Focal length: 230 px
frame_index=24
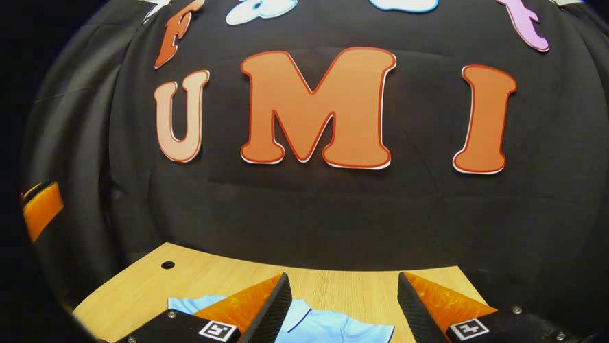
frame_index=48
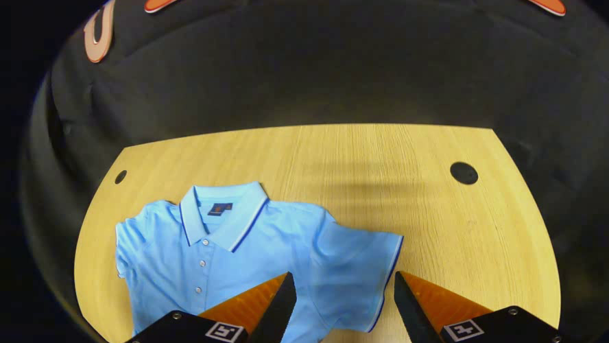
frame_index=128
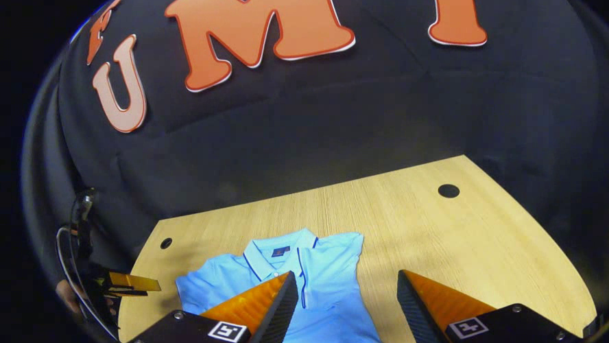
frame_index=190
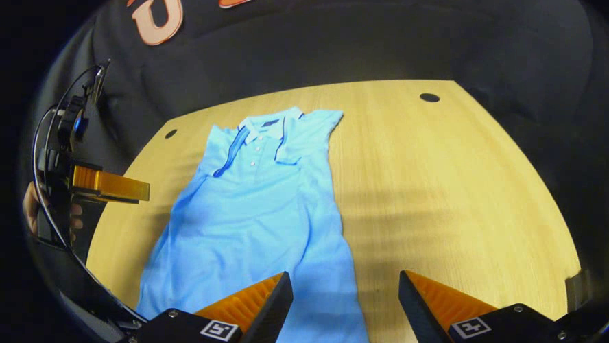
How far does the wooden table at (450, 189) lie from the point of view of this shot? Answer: ~272 millimetres.
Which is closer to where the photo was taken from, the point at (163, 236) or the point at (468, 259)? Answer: The point at (468, 259).
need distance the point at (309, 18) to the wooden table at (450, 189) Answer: ~556 millimetres.
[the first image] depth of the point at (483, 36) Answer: ~318 millimetres.
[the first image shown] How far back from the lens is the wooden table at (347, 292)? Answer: ~489 millimetres.
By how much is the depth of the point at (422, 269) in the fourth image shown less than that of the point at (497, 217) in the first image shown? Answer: 222 millimetres.
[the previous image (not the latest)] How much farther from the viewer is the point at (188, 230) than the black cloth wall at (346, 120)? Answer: ~135 millimetres.
